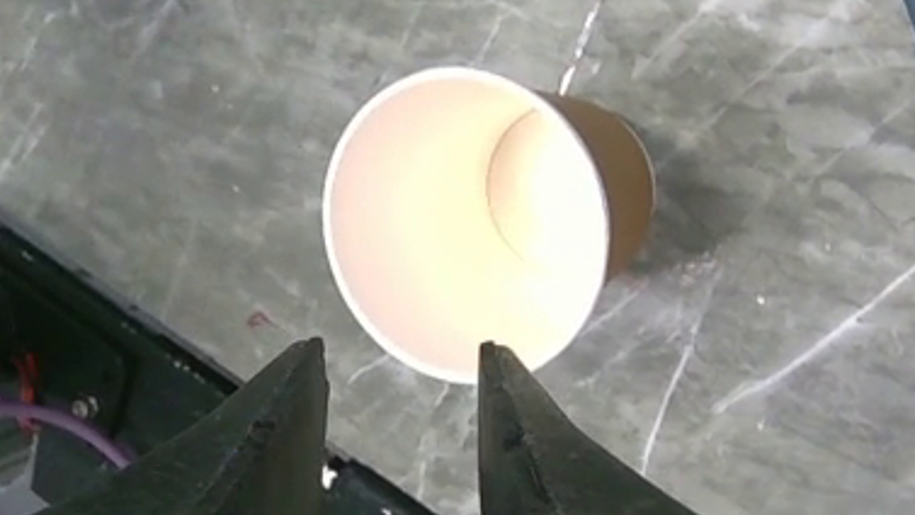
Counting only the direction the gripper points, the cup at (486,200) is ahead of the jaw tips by 6 in.
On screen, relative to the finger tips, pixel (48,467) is lower.
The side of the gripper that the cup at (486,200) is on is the right.
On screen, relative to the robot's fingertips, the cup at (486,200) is higher.
